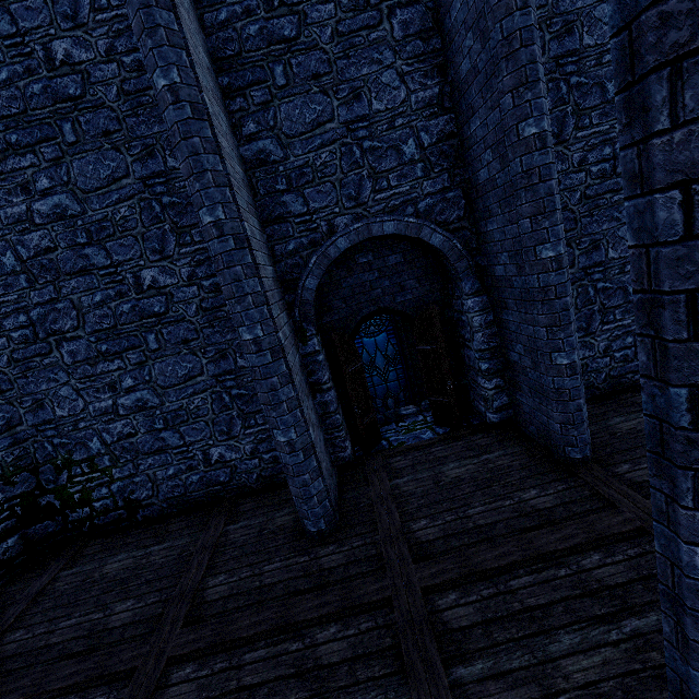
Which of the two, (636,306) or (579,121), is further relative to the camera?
(579,121)

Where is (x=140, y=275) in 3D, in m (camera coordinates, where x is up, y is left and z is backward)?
(1.28, 3.63, -6.06)

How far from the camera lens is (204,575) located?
5.13 metres

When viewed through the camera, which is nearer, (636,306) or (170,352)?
(636,306)

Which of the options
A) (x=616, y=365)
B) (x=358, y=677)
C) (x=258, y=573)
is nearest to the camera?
(x=358, y=677)

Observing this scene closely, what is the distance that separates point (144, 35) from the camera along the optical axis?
12.6ft

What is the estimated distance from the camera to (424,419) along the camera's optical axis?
8.05 m

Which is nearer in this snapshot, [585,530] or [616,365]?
[585,530]

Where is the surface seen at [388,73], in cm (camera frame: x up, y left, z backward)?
(445, -63, -564)

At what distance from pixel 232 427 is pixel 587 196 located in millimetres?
7735

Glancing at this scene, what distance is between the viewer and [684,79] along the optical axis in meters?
1.12

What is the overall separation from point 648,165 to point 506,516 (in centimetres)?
463

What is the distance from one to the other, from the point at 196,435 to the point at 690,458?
692cm

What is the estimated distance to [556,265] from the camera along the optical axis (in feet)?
15.1

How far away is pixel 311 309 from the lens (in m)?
6.25

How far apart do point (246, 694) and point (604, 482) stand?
497 cm

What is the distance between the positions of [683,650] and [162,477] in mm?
7438

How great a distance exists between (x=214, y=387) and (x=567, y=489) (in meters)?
5.93

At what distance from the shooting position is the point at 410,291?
7.04 m

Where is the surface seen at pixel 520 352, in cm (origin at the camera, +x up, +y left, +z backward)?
(-5, -283, -578)

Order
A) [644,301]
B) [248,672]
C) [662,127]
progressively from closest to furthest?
[662,127]
[644,301]
[248,672]

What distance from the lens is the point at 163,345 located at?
6.32m

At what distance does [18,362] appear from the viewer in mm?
6254
